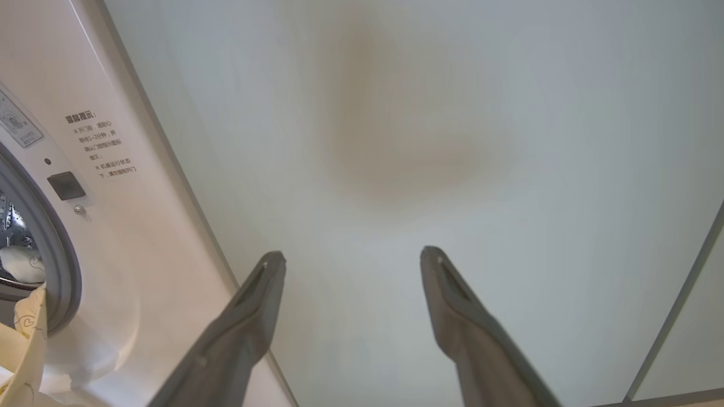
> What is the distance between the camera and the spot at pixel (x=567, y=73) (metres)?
0.210 m
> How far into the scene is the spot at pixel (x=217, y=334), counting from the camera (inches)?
2.9 in
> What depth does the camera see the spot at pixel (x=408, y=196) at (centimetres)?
24.9 cm
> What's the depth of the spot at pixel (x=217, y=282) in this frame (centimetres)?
28.6 cm
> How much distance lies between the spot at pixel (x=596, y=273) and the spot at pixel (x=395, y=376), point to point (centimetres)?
23.2 cm
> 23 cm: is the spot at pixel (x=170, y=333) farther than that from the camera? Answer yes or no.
yes
